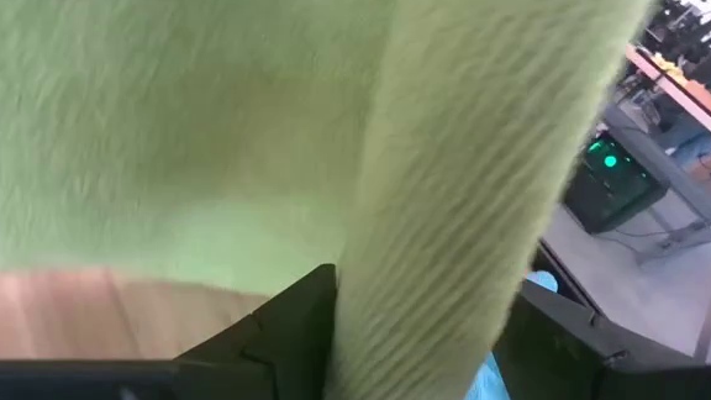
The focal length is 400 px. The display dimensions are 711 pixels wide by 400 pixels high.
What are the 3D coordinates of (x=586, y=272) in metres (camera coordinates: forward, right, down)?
(2.165, 1.288, 0.402)

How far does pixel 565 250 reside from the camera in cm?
220.1

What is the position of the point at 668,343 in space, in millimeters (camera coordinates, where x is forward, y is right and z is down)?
(2113, 1729, 794)

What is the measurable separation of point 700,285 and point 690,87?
1507 millimetres

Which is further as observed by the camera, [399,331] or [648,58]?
[648,58]

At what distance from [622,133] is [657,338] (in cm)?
117.5

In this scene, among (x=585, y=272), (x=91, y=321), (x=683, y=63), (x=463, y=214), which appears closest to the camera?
(x=463, y=214)

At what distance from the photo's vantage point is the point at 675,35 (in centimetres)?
250.3

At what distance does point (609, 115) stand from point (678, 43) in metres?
0.674

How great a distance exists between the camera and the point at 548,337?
2.76 inches

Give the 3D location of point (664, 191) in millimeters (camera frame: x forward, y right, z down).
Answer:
(2235, 1788, -47)

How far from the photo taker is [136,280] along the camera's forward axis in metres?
0.203

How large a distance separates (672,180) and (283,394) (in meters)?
2.938

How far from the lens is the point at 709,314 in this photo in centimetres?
257.7

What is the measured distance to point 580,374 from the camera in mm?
61

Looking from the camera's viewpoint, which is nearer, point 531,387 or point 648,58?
point 531,387

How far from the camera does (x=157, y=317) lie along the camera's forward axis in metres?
0.196

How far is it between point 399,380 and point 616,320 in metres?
2.423

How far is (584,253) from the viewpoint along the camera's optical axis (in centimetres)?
227.9

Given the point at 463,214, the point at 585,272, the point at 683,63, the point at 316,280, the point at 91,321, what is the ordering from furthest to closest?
1. the point at 683,63
2. the point at 585,272
3. the point at 91,321
4. the point at 316,280
5. the point at 463,214

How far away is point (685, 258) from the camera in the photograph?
9.773 ft

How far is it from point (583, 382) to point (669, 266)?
3.506m
